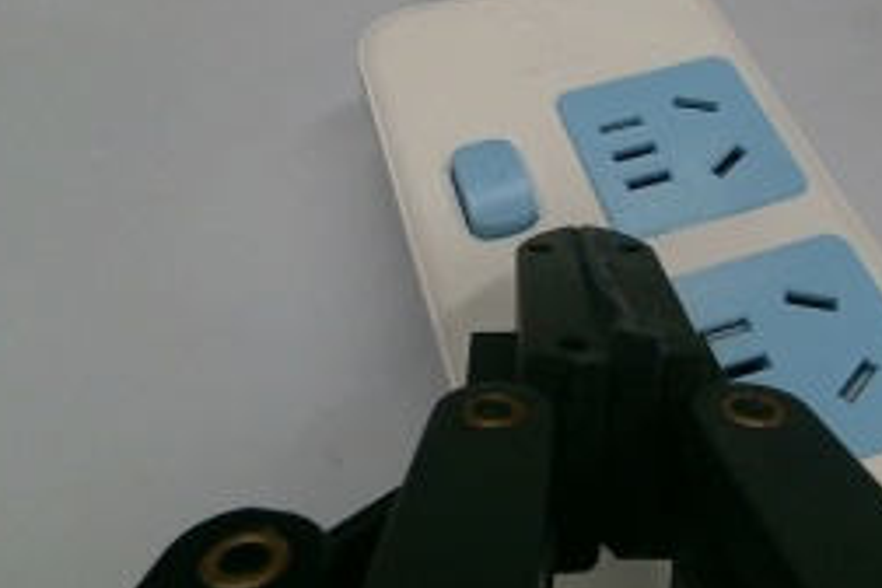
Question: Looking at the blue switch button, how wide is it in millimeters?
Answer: 12

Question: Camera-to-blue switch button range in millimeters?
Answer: 125

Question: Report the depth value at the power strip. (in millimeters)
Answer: 128

